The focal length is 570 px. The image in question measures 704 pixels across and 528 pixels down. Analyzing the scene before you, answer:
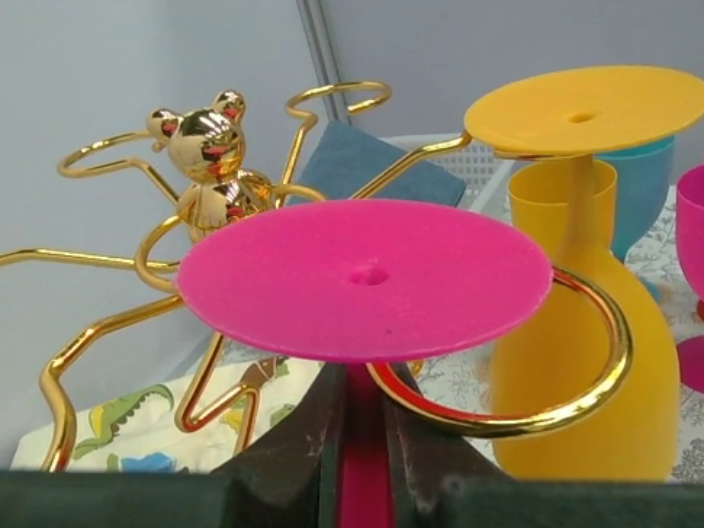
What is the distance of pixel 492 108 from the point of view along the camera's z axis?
18.9cm

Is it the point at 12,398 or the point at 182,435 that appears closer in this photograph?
the point at 182,435

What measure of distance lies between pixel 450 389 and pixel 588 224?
12.51 inches

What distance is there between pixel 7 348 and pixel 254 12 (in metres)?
0.518

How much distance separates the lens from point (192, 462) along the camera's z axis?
17.15 inches

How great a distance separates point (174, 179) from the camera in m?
0.657

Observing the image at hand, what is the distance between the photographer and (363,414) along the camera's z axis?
11.1 centimetres

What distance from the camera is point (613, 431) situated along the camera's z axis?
0.218 metres

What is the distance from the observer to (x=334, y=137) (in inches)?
28.77

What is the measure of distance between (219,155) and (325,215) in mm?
69

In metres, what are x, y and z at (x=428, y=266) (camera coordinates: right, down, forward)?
(0.015, 0.001, 0.111)

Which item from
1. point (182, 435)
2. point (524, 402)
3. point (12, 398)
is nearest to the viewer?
point (524, 402)

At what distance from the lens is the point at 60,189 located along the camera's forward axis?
1.771 feet

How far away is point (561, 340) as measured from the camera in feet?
0.703

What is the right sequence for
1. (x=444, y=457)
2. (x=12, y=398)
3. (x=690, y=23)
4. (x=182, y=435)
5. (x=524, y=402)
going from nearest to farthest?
(x=444, y=457) → (x=524, y=402) → (x=182, y=435) → (x=12, y=398) → (x=690, y=23)

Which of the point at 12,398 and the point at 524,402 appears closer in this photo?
the point at 524,402

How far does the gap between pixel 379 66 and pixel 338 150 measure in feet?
0.760

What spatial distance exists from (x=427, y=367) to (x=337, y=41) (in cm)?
57.0

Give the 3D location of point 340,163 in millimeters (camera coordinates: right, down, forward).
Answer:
(-14, -124, 710)

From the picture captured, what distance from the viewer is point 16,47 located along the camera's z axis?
50.5 cm

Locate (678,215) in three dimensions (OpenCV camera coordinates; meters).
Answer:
(0.229, -0.034, 0.386)

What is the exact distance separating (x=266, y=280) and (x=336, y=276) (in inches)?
0.53

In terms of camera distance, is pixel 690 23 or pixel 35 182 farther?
pixel 690 23
